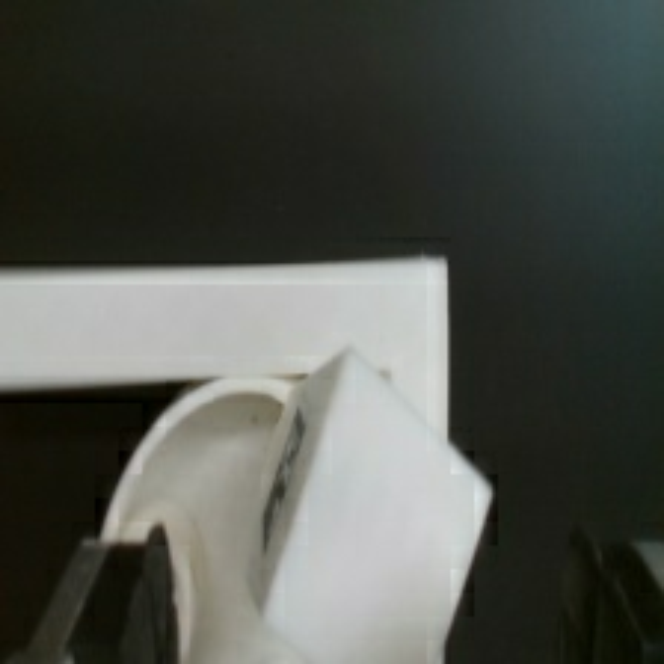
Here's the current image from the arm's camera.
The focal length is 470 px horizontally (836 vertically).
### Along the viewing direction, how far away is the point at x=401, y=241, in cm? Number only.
18.9

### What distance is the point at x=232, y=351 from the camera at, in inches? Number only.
6.1

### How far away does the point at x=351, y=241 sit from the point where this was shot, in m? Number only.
0.187

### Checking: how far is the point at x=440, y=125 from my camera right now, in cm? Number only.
18.8

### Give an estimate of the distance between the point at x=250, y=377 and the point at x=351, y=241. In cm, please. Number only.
5.4

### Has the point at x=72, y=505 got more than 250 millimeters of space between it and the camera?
No.

